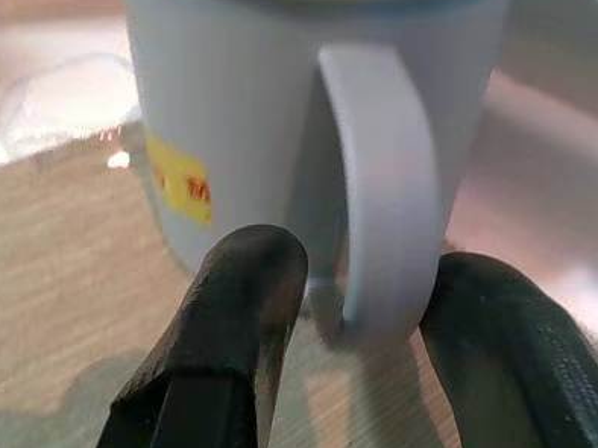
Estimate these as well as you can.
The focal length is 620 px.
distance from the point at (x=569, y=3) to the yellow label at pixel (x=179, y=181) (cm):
9.4
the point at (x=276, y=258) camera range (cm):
9.0
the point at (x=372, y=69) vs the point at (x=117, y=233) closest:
point at (x=372, y=69)
